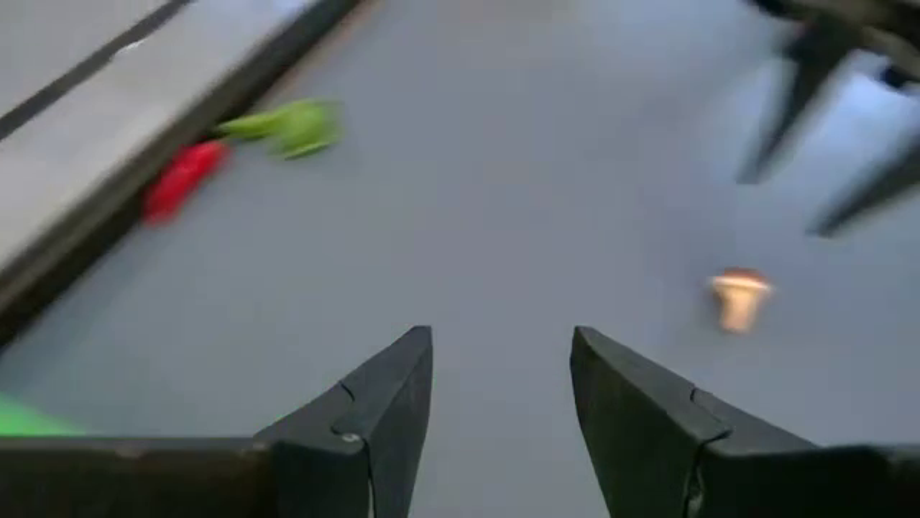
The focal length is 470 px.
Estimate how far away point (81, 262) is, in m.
0.234
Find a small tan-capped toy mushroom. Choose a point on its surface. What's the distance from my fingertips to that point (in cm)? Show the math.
Where the fingertips would meet: pixel (507, 345), depth ≈ 11.0 cm
Small tan-capped toy mushroom: pixel (742, 288), depth ≈ 25.7 cm
Forward = object depth - fingertip depth = 25.7 - 11.0 = 14.7 cm
Right of the fingertips ≈ 14.5 cm
Down from the fingertips ≈ -0.5 cm
Distance = sqrt(forward^2 + right^2 + down^2) = sqrt(14.7^2 + 14.5^2 + (-0.5)^2) = 20.7 cm
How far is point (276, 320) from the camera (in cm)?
23.7
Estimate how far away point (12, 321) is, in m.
0.215
